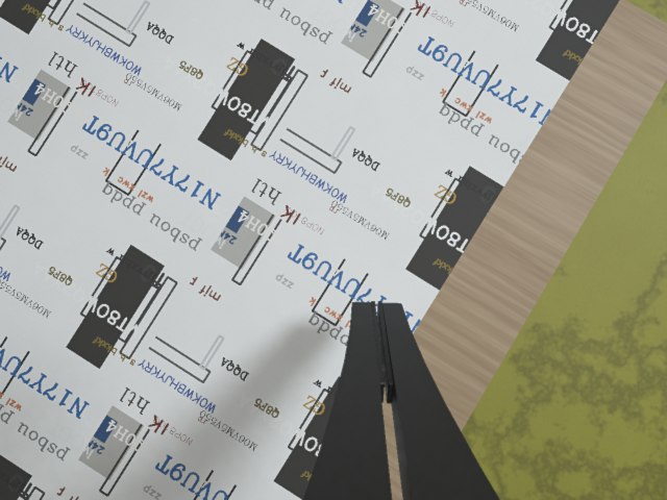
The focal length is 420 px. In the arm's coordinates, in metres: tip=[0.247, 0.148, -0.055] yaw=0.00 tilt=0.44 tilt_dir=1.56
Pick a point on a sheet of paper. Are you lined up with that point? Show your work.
Sheet of paper: at (237, 217)
Going straight down, the gripper lands at: (370, 301)
Error right in the picture ≈ -0.049 m
Error up in the picture ≈ 0.029 m
Picture right, in the arm's axes = (cos(yaw), sin(yaw)) = (cos(0.00), sin(0.00)) = (1.000, 0.000)
Picture up, in the arm's axes = (-sin(yaw), cos(yaw)) = (0.000, 1.000)
Move = error right * picture right + error up * picture up = -0.049 * (1.000, 0.000) + 0.029 * (0.000, 1.000) = (-0.049, 0.029) m
Target = tip + move = (0.247, 0.148) + (-0.049, 0.029) = (0.198, 0.177) m
Distance to move = sqrt((-0.049)^2 + 0.029^2) = 0.057 m
Lined up (within 0.02 m)? 0.057 >= 0.02, so no
